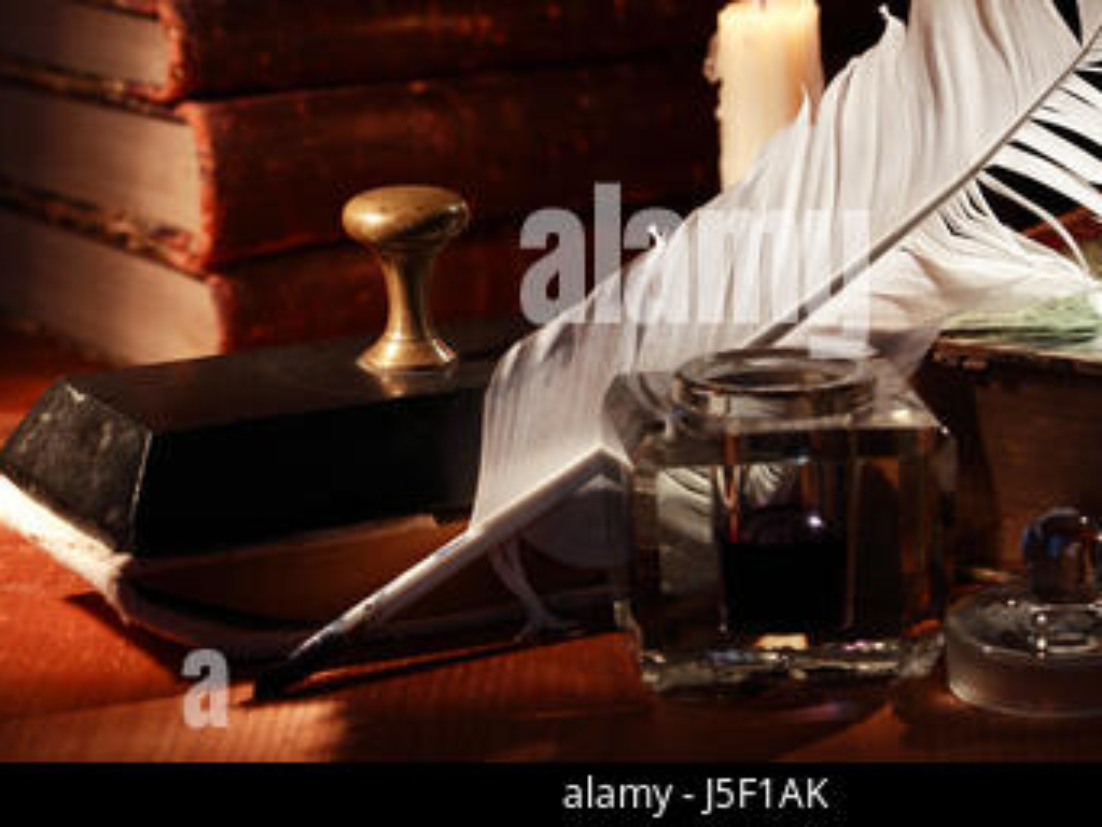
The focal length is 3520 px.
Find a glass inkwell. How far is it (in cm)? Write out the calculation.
Location: (783, 521)
Edges: (689, 363), (870, 676)
Size in the image = sqrt((870 - 689)^2 + (676 - 363)^2) = 362 px
Actual size ≈ 7.1 cm
Depth = focal length * actual size / size in the image = 3520 * 7.1 / 362 = 69.0 cm
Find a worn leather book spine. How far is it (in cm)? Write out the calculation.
Location: (421, 27)
Edges: (176, 46), (706, 8)
Size in the image = sqrt((706 - 176)^2 + (46 - 8)^2) = 531 px
Actual size ≈ 15.0 cm
Depth = focal length * actual size / size in the image = 3520 * 15.0 / 531 = 99.4 cm
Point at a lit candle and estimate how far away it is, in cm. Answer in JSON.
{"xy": [764, 59], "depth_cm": 78.5}
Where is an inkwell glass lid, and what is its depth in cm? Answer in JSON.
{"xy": [1058, 631], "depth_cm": 69.4}
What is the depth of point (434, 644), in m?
0.731
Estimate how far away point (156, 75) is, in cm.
94.6
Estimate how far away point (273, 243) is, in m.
0.957
